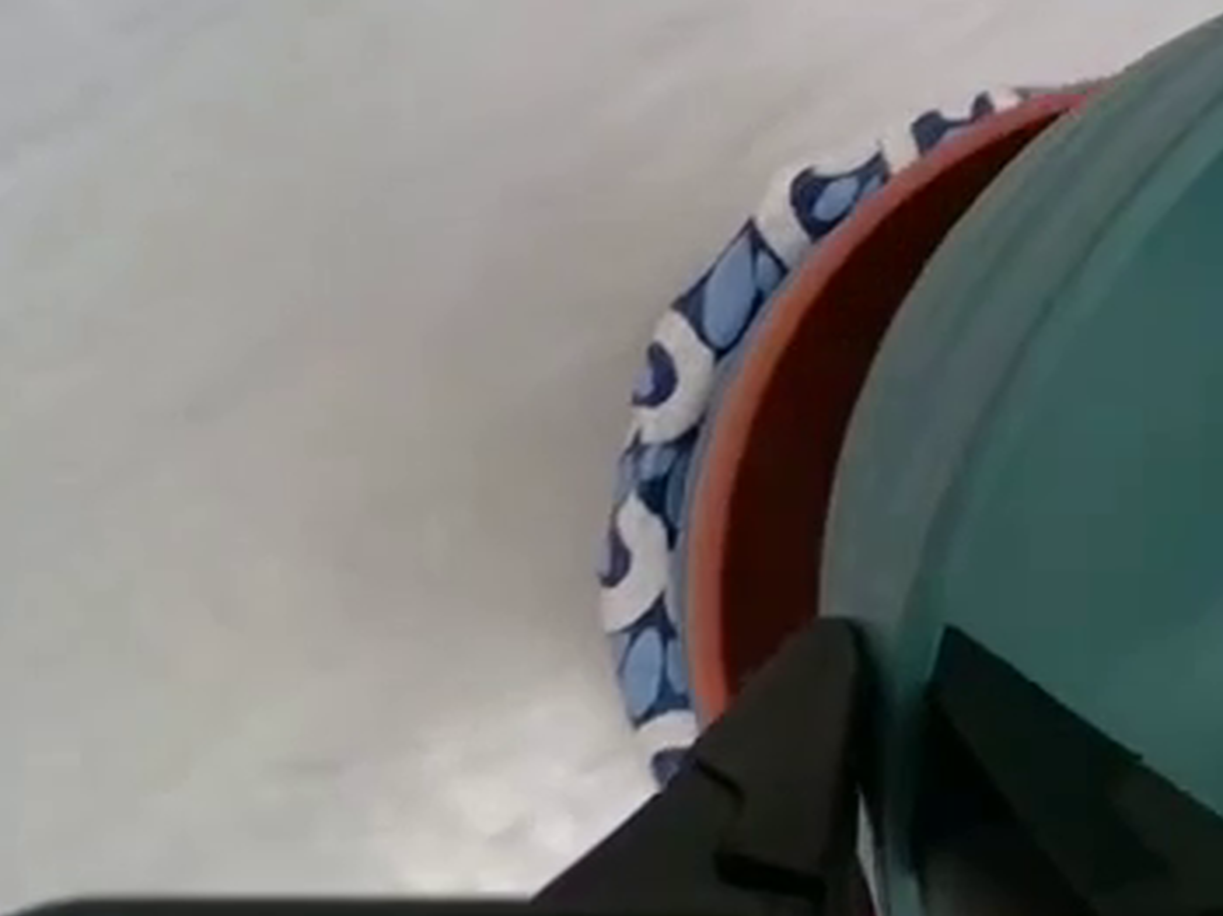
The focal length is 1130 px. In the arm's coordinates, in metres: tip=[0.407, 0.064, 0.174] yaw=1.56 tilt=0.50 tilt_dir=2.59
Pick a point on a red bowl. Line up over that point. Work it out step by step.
Red bowl: at (801, 365)
Where the gripper would land: (671, 616)
Offset right in the picture ≈ 0.010 m
Offset up in the picture ≈ 0.040 m
Picture right, in the arm's axes = (cos(yaw), sin(yaw)) = (cos(1.56), sin(1.56)) = (0.011, 1.000)
Picture up, in the arm's axes = (-sin(yaw), cos(yaw)) = (-1.000, 0.011)
Move = offset right × picture right + offset up × picture up = 0.010 × (0.011, 1.000) + 0.040 × (-1.000, 0.011) = (-0.040, 0.010) m
Target = tip + move = (0.407, 0.064) + (-0.040, 0.010) = (0.367, 0.074) m
Distance to move = √((-0.040)² + 0.010²) = 0.041 m
Lined up to begin with (within 0.02 m)? 0.041 ≥ 0.02, so no
